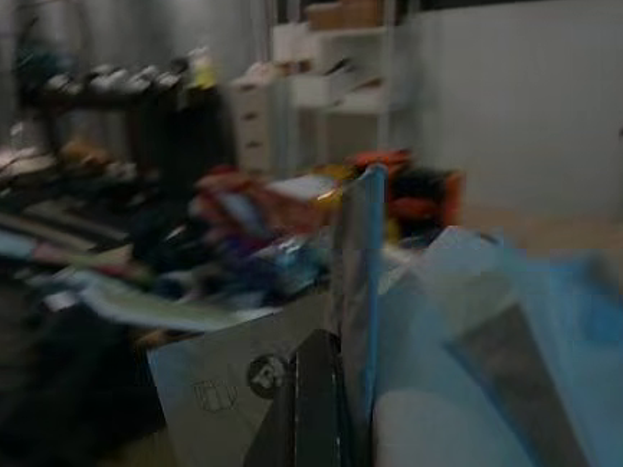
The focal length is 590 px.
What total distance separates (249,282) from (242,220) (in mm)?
74

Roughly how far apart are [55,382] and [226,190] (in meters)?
0.351

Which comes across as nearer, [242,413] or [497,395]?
[497,395]

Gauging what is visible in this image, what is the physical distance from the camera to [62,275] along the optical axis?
462 millimetres

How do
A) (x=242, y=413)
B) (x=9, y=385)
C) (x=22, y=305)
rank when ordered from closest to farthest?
(x=242, y=413), (x=9, y=385), (x=22, y=305)

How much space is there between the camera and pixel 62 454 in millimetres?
289

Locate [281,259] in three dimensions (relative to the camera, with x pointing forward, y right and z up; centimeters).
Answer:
(58.8, -3.0, -2.6)

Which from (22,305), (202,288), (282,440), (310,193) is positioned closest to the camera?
(282,440)

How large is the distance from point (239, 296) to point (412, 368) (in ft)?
1.613

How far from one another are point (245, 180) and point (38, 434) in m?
0.407

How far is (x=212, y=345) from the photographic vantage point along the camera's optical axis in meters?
0.132

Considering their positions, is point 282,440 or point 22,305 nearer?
point 282,440

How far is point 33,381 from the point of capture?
310mm

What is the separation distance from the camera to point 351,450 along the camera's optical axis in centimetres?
7.8

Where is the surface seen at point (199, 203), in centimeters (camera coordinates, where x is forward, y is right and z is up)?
(65.3, -12.4, 3.3)

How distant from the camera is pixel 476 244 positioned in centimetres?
12.2

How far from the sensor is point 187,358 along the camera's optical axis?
130 millimetres

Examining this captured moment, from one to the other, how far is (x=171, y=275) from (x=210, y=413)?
45.7cm

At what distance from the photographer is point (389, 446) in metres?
0.076

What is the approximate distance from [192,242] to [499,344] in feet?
1.770

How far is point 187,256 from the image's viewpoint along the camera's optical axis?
59.7cm

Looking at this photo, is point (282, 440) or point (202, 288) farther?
point (202, 288)

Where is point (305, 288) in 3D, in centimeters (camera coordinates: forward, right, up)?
(61.4, -0.6, -5.8)
